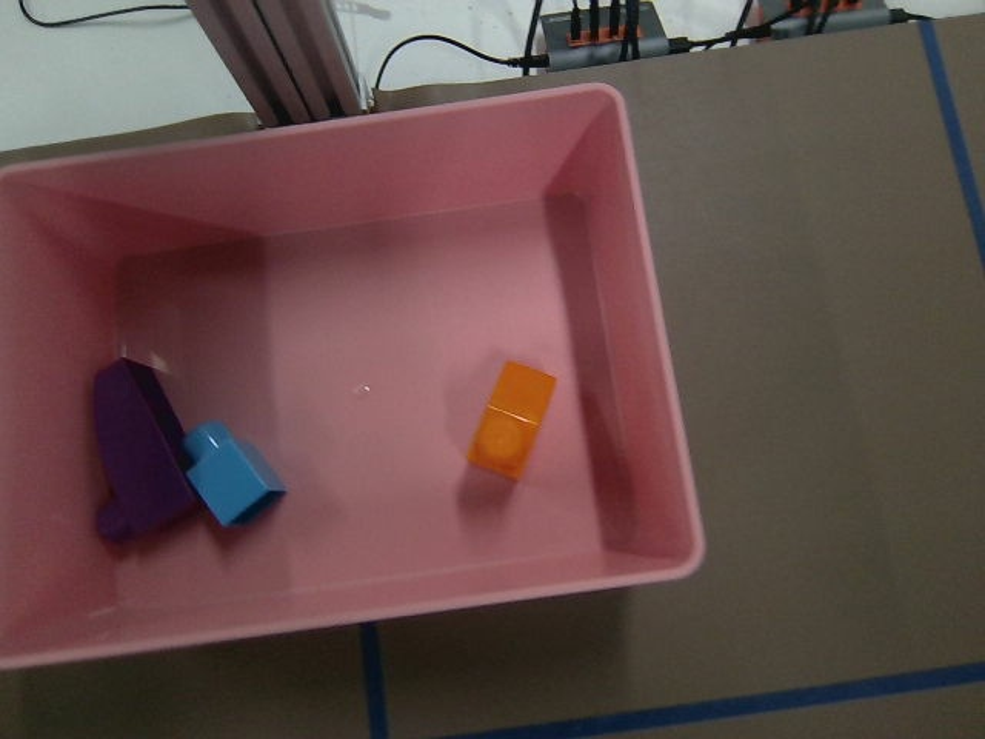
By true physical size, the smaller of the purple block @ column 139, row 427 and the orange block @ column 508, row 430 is the orange block.
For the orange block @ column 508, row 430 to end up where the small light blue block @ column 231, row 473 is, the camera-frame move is 15 centimeters to the left, 3 centimeters down and 2 centimeters forward.
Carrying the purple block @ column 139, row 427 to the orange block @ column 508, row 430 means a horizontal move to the right in the frame.
